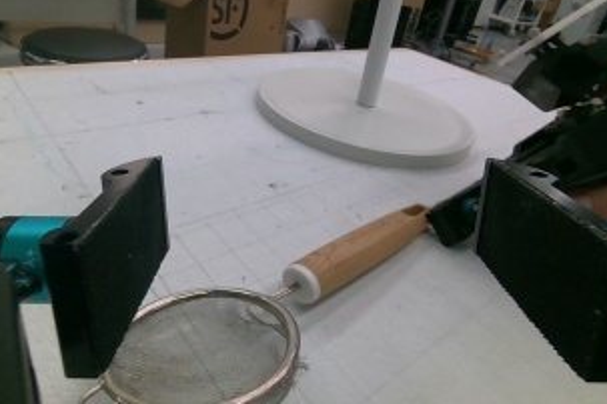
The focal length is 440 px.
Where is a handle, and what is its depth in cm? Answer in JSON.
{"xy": [343, 259], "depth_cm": 21.1}
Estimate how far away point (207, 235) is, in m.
0.237
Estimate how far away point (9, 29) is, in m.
1.999
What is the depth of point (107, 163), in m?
0.282
